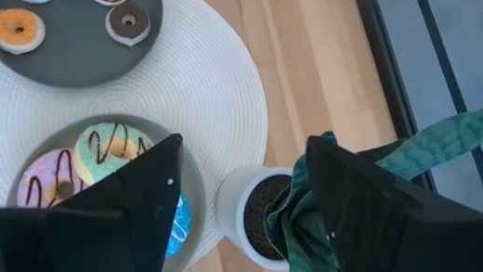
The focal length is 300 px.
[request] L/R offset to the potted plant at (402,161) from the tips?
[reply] 107 mm to the right, approximately.
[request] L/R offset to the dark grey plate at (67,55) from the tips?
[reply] 179 mm to the left, approximately.
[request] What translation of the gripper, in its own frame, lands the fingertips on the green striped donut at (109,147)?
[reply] Go 112 mm to the left, 80 mm down and 153 mm forward.
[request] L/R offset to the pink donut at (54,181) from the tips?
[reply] 160 mm to the left, approximately.
